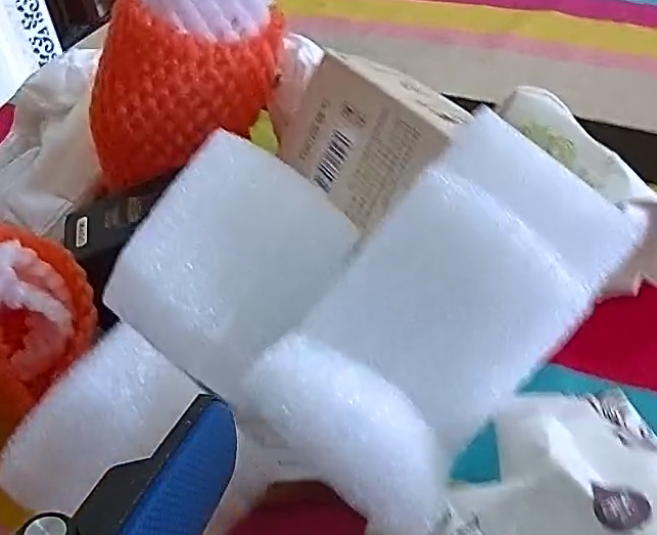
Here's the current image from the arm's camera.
Prompt: Kindly provide the distance between the spot at pixel x=271, y=233 and the spot at pixel x=522, y=121. (in cm) Roughly is fine. Number only.
Response: 12

Prompt: Kindly provide the distance between the spot at pixel x=615, y=390 and the spot at pixel x=470, y=33. (in cm) Roughly is fine. Number only.
Response: 29

Prompt: Kindly provide the distance between the spot at pixel x=20, y=268 and the spot at pixel x=313, y=395. (in cm) Roughly is fine. Number only.
Response: 11

Prompt: How far from the camera would you say the spot at pixel x=20, y=268 is, in cm? Roughly is fine. Number only.
Response: 19

Prompt: Find the depth of the spot at pixel x=134, y=29. (in cm) Roughly is fine. Number only.
Response: 23

Prompt: How far back from the lens is the spot at pixel x=615, y=390, in cm? Roughly is fine. Number only.
Response: 19

Prompt: Compute the depth of the spot at pixel x=470, y=33 in camera coordinates. (in cm) Roughly is fine. Number only.
Response: 40

